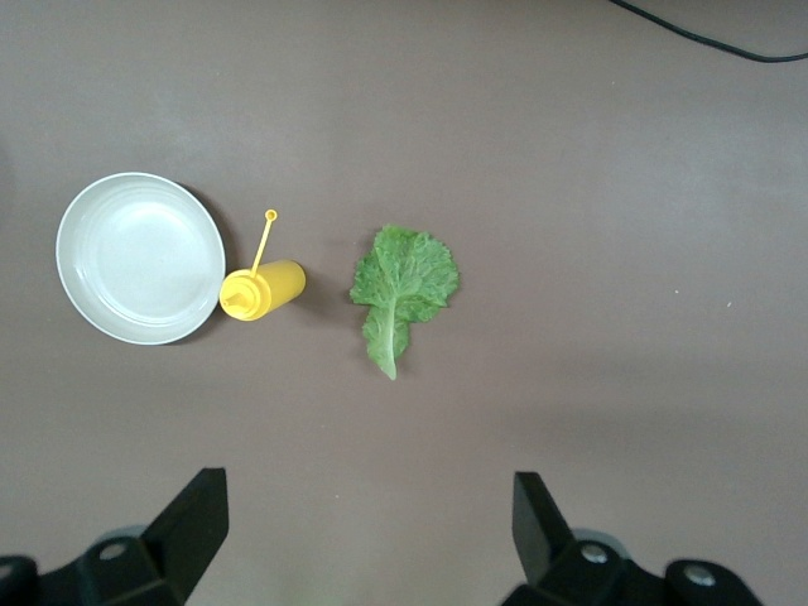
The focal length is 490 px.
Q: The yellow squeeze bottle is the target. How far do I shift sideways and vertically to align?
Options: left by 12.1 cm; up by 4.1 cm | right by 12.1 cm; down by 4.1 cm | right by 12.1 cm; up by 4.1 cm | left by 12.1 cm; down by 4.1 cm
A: left by 12.1 cm; up by 4.1 cm
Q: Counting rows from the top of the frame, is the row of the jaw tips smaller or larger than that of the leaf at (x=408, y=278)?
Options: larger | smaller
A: larger
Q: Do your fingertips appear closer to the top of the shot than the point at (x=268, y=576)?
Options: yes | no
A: yes
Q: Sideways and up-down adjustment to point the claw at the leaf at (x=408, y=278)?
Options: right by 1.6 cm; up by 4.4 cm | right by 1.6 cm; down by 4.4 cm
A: right by 1.6 cm; up by 4.4 cm
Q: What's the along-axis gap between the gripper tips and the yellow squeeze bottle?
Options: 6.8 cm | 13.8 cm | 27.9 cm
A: 27.9 cm
